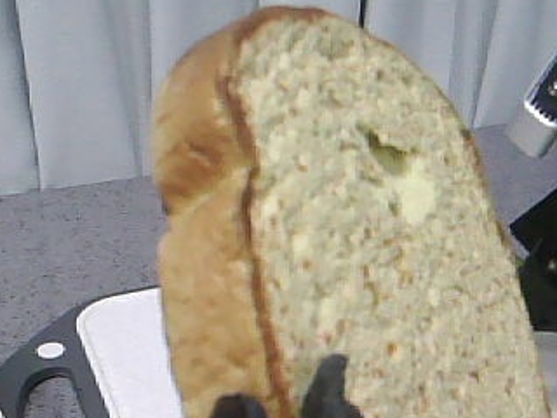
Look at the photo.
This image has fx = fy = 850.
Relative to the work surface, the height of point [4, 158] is 0.029 metres.
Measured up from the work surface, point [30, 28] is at 0.129 metres.
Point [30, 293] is 0.000 metres above the work surface.
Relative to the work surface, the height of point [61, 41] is 0.117 metres.
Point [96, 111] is 0.060 metres above the work surface.
